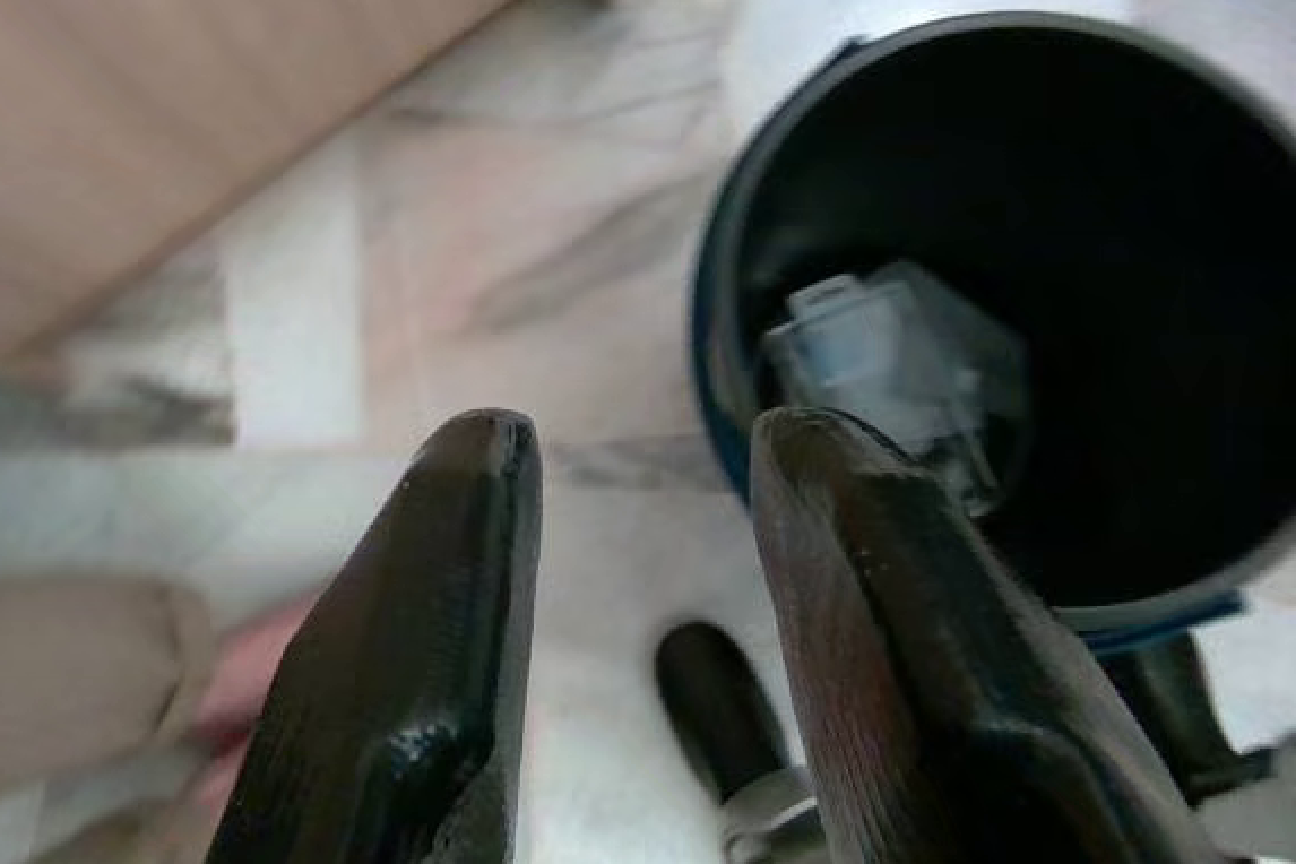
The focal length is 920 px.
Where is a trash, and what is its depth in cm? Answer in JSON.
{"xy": [894, 365], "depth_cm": 66.8}
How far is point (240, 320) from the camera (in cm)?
75.9
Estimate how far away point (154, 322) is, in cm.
77.0
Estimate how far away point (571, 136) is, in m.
0.77
